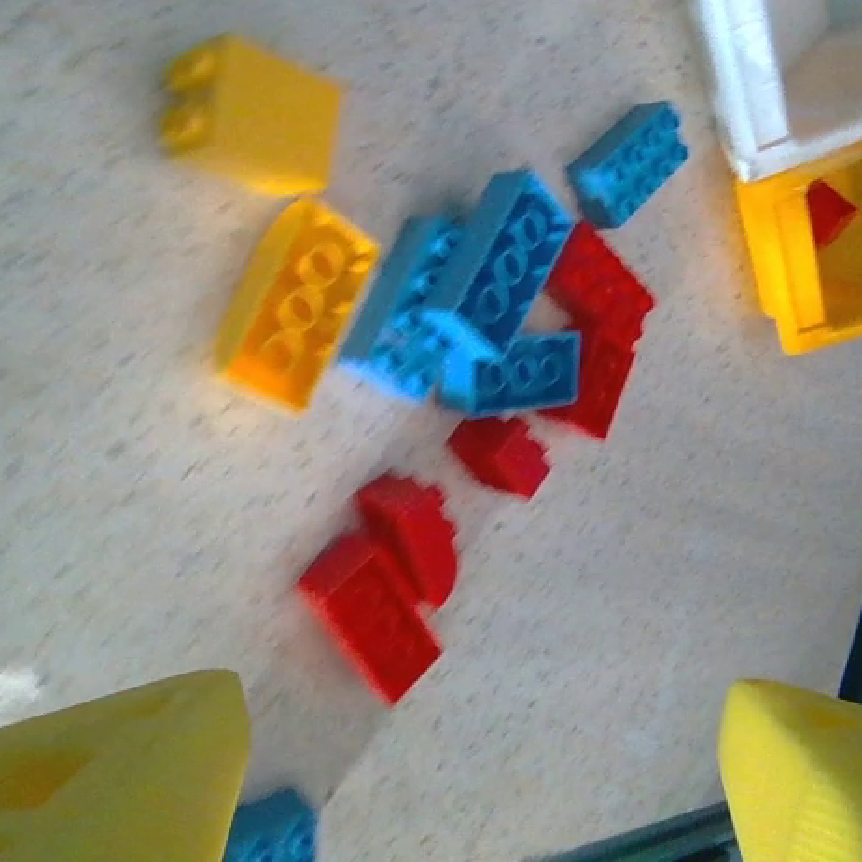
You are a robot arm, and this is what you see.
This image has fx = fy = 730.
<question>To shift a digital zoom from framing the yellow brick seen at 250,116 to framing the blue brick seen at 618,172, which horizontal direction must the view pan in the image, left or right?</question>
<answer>Right.</answer>
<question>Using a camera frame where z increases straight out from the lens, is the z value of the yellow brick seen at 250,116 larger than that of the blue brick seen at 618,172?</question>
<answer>No.</answer>
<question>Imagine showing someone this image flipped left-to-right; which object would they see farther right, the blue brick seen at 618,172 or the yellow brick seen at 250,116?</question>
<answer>The yellow brick.</answer>
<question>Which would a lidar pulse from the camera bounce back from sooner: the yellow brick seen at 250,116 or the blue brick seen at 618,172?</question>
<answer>The yellow brick.</answer>
